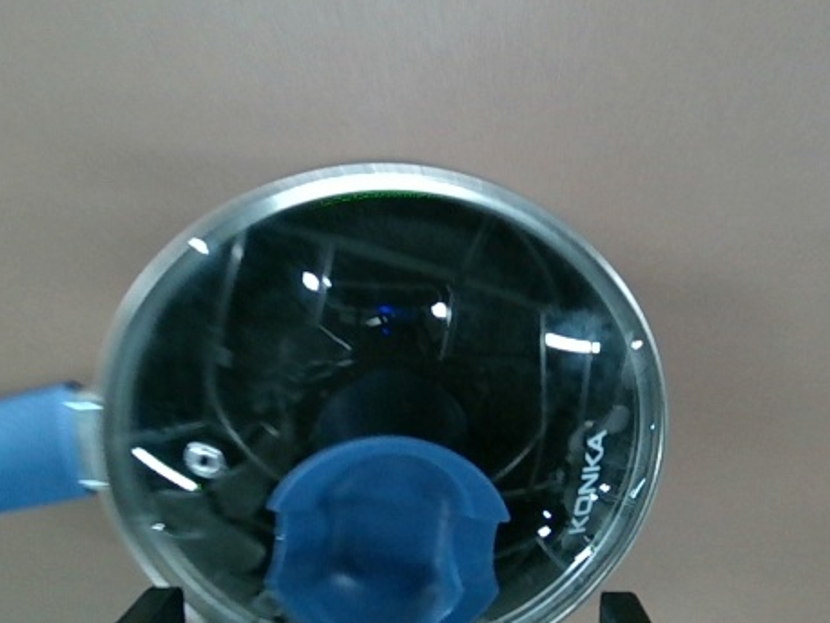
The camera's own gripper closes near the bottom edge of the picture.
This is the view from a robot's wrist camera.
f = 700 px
what correction lines the end effector up with the lid at (354,308)? horizontal and vertical
In centimetres, please. Roughly is fine.
Answer:
left: 1, up: 7
Is the lid at (354,308) still farther away than 3 cm along the line the tool tip is pointing? Write 1 for yes and 0 for no.
Answer:
1
